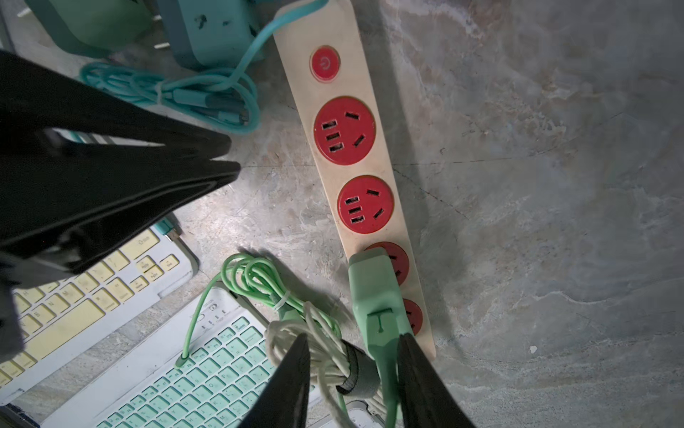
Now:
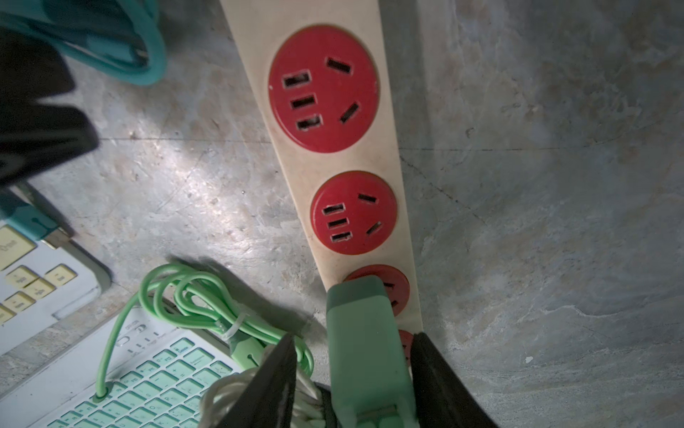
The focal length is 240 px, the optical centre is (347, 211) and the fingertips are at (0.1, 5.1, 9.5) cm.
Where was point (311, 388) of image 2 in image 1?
[338, 343]
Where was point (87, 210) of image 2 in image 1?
[192, 215]
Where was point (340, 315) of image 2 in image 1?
[357, 268]
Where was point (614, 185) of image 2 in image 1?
[563, 183]
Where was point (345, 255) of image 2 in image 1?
[360, 234]
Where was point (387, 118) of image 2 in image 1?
[382, 142]
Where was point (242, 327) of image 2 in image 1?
[288, 301]
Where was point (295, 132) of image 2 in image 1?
[328, 153]
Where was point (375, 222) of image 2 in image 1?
[379, 209]
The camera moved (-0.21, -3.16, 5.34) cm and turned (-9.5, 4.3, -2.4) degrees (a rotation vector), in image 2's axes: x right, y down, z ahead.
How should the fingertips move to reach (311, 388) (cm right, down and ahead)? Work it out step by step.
Same point in image 1: (338, 343)
Lens distortion: small
With the camera's turn undone = (338, 343) rotated by (9.5, -4.3, 2.4) degrees = (317, 295)
Shift in y = 295 - 388 = -93 px
Pixels from centre = 295 - 211 = 84 px
Depth = (focal length * move down - pixels from centre * move ahead) / shift = (240 * (-3.16) - 84 * 5.34) / (-93) = (-758.4 - 448.56) / (-93) = -1206.96 / (-93) = 13.0 cm
Right of the camera ≈ -2.0 cm
Down from the camera ≈ 8.9 cm
From the fingertips = (right, down, depth) - fingertips = (-2.0, 8.9, 13.0) - (0.1, 5.1, 9.5) = (-2.1, 3.8, 3.5) cm
If I closed now, would that point be between the fingertips? no
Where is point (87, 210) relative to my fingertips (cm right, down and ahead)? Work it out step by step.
Same point in image 1: (192, 215)
Lens distortion: small
With the camera's turn undone = (192, 215) rotated by (9.5, -4.3, 2.4) degrees = (164, 167)
Shift in x = 164 - 87 = 77 px
Pixels from centre = 164 - 347 = -183 px
Depth = (focal length * move right - pixels from centre * move ahead) / shift = (240 * (-0.21) - (-183) * 5.34) / 77 = (-50.4 - (-977.22)) / 77 = 926.82 / 77 = 12.0 cm
Right of the camera = (x - centre x) * depth / focal length = (87 - 347) * 12.0 / 240 = -13.0 cm
Down from the camera = (y - centre y) * depth / focal length = (210 - 211) * 12.0 / 240 = -0.1 cm
From the fingertips = (right, down, depth) - fingertips = (-13.0, -0.1, 12.0) - (0.1, 5.1, 9.5) = (-13.1, -5.2, 2.5) cm
If I closed now, would that point be between the fingertips? no
